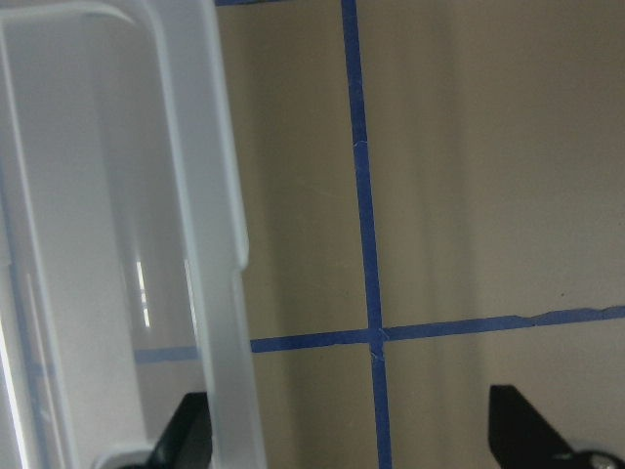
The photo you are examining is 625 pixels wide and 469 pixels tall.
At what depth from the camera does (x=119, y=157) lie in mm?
309

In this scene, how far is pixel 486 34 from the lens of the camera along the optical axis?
1.014 ft

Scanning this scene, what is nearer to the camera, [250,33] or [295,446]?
[250,33]

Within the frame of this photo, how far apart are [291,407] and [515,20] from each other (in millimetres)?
314

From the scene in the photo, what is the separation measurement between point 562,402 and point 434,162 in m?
0.203

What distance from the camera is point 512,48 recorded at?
1.019 feet

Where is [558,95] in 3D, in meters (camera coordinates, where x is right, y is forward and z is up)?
(0.169, 0.314, 0.097)

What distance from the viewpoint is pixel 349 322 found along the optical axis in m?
0.326

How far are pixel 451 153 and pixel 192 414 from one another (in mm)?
252

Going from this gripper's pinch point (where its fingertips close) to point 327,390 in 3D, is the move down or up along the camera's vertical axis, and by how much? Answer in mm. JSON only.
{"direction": "down", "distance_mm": 56}

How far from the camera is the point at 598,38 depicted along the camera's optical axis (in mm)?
311

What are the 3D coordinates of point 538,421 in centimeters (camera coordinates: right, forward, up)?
(5.9, 11.9, -4.9)

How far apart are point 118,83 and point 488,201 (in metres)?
0.267

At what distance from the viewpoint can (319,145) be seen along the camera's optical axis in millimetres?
313

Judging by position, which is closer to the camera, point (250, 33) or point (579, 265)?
point (250, 33)

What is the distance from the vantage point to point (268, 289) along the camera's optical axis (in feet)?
1.056

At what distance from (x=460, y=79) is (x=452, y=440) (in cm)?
26.0

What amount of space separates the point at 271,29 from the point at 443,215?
17.3 cm

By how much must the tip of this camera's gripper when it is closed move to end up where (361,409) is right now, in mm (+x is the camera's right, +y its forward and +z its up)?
(23, 172, -71)

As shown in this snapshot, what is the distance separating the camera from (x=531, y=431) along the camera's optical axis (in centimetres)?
11.7

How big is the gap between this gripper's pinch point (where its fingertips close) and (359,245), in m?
0.170

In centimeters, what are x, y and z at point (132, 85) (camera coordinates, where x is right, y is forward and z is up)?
(-12.2, 30.5, 10.0)

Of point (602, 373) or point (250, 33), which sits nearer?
point (250, 33)

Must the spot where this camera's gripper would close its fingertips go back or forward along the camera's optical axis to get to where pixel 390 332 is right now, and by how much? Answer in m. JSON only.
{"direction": "forward", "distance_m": 0.168}

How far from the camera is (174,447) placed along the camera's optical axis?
112mm
